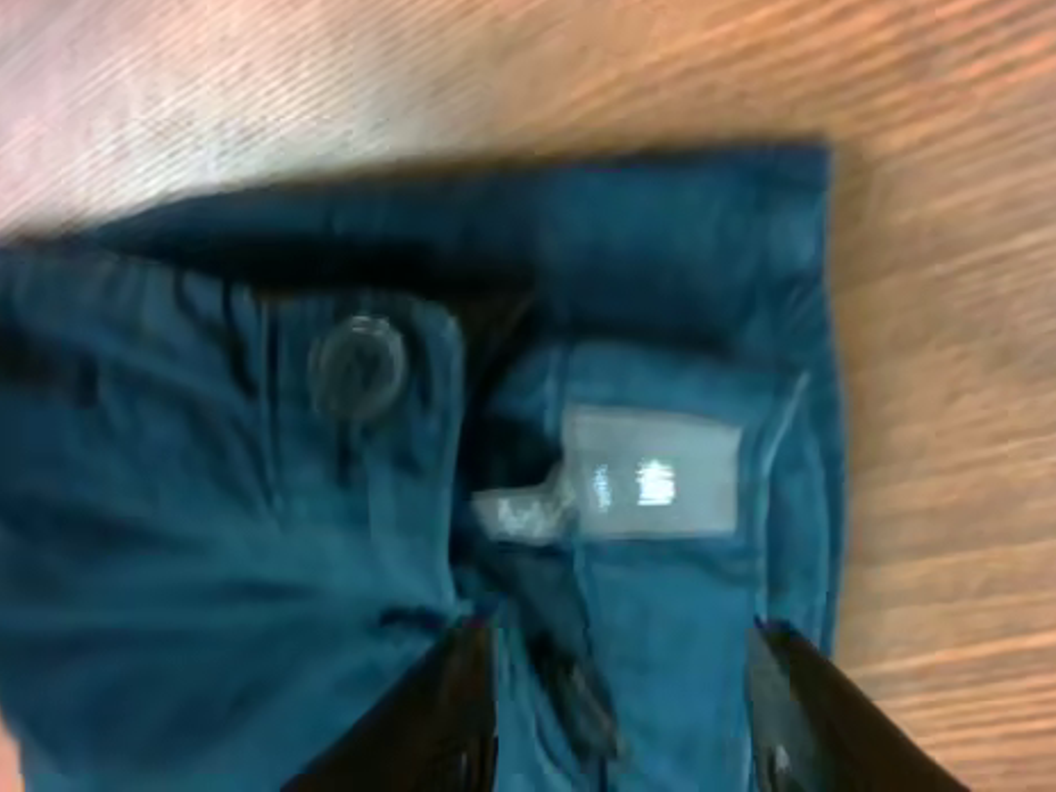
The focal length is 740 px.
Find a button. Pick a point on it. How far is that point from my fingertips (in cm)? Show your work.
Where the fingertips would meet: pixel (635, 650), depth ≈ 9.5 cm
Button: pixel (353, 363), depth ≈ 18.0 cm
Forward = object depth − fingertip depth = 18.0 − 9.5 = 8.5 cm
Right of the fingertips ≈ -6.9 cm
Down from the fingertips ≈ -3.9 cm
Total distance = √(forward² + right² + down²) = √(8.5² + (-6.9)² + (-3.9)²) = 11.6 cm
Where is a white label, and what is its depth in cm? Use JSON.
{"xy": [649, 479], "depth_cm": 16.7}
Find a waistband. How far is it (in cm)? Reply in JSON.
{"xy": [667, 633], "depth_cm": 18.0}
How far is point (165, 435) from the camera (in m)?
0.205
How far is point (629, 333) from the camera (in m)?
0.166
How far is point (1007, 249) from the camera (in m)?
0.149
